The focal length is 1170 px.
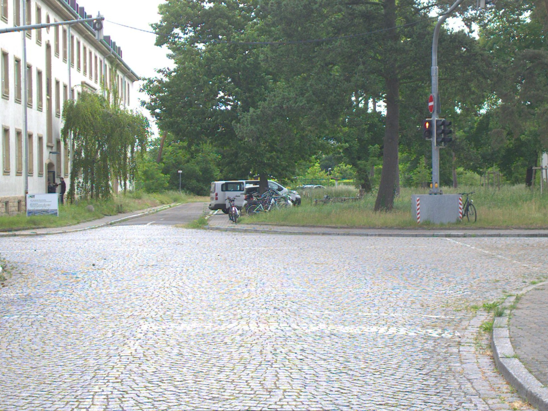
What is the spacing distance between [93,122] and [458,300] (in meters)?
52.7

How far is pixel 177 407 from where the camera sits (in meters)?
8.12

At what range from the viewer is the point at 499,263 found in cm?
2265

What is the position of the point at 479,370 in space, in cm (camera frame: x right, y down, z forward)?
(176, 141, 1012)

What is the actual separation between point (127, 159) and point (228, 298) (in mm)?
52590

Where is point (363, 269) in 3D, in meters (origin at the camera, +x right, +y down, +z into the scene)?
(1.61, 1.13, 21.08)

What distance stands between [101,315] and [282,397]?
5.73m

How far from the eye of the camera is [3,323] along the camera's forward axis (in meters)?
13.5

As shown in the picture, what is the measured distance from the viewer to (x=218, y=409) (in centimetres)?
806

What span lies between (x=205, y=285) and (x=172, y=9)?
4032cm

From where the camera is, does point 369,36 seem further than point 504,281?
Yes

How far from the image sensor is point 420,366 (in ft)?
33.4

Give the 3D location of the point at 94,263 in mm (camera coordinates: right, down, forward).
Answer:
(-3530, 1126, 23026)

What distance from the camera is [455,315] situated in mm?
14204

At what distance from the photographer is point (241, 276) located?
1917cm

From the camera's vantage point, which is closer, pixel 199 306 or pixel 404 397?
pixel 404 397

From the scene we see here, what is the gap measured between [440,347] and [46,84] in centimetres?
5230

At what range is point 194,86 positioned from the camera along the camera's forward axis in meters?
57.4

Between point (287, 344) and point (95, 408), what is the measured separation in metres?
3.56

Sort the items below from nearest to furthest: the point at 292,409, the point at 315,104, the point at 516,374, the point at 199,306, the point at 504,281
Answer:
the point at 292,409, the point at 516,374, the point at 199,306, the point at 504,281, the point at 315,104

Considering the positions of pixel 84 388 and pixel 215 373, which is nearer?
pixel 84 388

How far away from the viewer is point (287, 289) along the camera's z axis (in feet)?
55.6

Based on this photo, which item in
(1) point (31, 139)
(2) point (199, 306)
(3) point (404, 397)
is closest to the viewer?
(3) point (404, 397)
